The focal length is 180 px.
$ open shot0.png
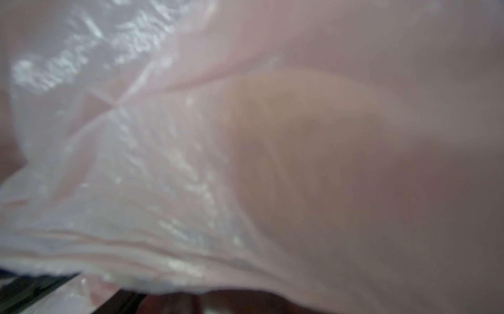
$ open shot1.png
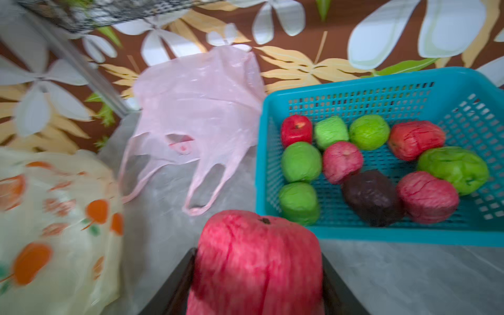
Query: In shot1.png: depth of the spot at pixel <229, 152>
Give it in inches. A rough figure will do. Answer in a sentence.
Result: It's 13 inches away.
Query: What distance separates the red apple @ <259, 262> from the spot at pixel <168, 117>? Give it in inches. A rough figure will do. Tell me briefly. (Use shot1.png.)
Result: Approximately 16 inches.
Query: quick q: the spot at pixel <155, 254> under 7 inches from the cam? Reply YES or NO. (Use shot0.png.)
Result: YES
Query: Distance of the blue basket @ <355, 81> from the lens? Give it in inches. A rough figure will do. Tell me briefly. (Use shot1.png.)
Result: Somewhere near 13 inches.
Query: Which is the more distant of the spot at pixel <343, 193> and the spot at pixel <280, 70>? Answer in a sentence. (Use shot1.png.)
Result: I'd go with the spot at pixel <280, 70>.
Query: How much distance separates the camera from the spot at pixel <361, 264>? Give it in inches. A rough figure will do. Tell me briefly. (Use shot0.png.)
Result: Maybe 4 inches.
